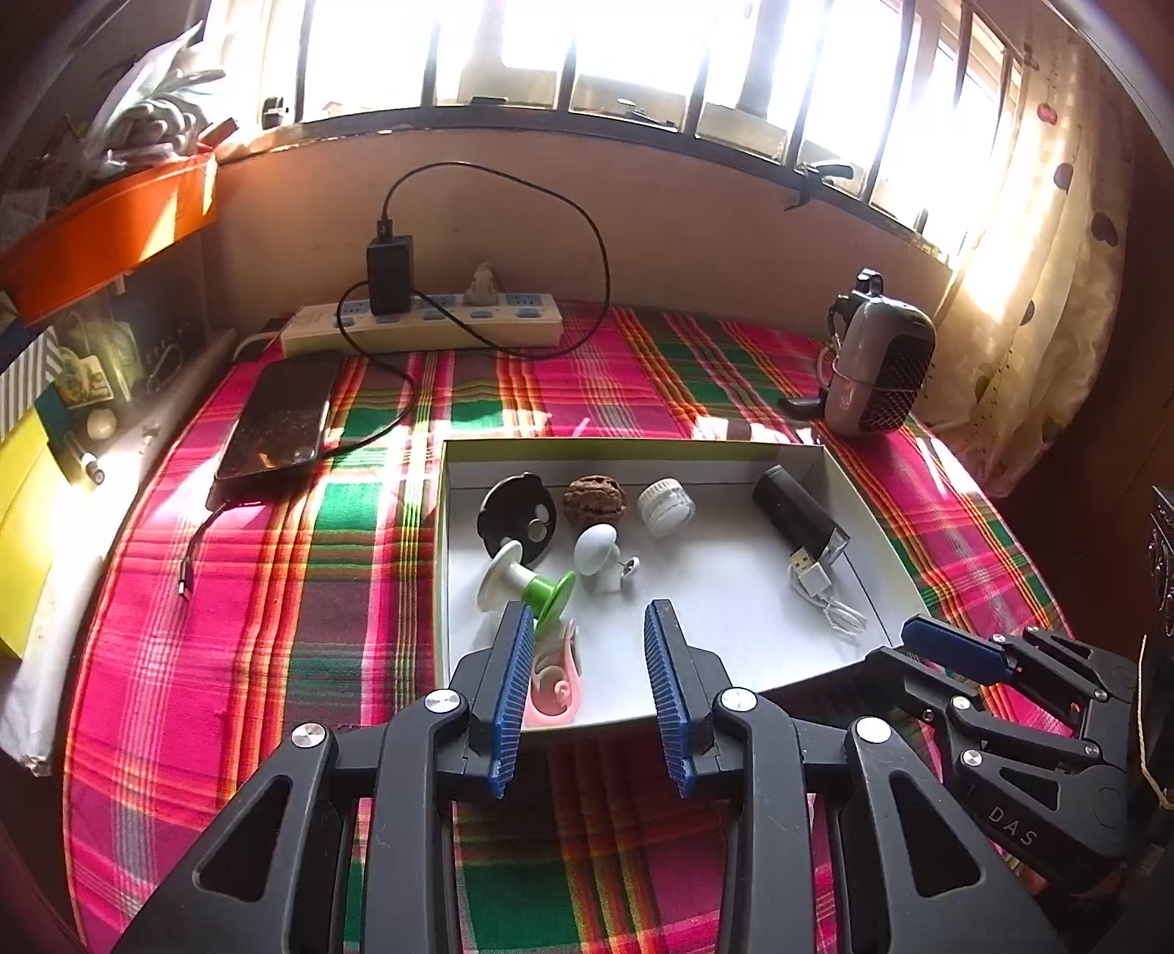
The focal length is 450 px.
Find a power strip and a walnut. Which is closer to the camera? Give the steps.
Power strip: pixel (523, 319), depth ≈ 36.8 cm
Walnut: pixel (596, 498), depth ≈ 22.3 cm
Compare the depths: 22.3 < 36.8
Closer to the camera: walnut
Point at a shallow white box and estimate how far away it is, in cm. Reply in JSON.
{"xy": [723, 571], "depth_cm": 23.4}
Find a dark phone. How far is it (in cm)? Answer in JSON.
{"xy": [275, 442], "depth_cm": 23.6}
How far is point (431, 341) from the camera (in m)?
0.36
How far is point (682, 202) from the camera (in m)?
0.42
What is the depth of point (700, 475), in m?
0.27
